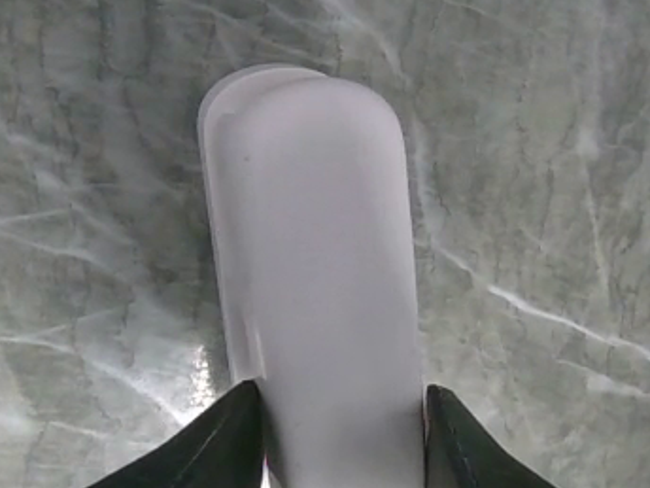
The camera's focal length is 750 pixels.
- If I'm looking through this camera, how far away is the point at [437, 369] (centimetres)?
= 18.8
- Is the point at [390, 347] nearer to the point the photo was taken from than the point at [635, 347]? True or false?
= True
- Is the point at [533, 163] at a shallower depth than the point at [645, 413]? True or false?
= True
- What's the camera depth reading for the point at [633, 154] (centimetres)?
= 18.6
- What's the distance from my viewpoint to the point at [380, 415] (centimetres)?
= 12.8
